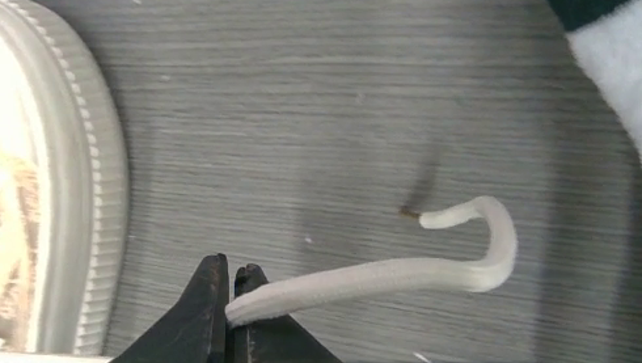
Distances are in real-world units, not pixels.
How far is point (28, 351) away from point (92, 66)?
114 mm

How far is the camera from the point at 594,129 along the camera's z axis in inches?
7.69

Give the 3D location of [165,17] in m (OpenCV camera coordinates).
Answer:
(-0.064, -0.067, 0.228)

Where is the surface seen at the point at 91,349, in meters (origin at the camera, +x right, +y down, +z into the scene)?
(-0.097, 0.071, 0.226)

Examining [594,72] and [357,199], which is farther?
[357,199]

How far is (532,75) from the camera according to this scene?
199mm

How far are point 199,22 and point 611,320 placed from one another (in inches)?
7.14

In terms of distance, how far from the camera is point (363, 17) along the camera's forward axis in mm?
211

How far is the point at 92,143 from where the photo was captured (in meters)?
0.210

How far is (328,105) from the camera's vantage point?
0.214 meters

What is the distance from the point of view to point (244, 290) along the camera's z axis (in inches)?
4.61

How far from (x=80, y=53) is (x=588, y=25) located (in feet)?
0.580

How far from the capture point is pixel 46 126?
19.6cm

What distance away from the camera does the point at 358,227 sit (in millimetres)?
212

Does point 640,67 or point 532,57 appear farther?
point 532,57

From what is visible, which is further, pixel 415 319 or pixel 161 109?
pixel 161 109

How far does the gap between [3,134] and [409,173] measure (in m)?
0.147

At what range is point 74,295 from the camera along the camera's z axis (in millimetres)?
205

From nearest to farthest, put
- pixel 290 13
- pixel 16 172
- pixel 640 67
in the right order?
pixel 640 67
pixel 16 172
pixel 290 13

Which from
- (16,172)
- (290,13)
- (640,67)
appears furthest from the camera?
(290,13)

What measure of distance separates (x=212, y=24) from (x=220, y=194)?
0.222ft

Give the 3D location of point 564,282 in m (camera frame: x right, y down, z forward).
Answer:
(0.079, 0.034, 0.198)

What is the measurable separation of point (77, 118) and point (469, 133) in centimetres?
14.2
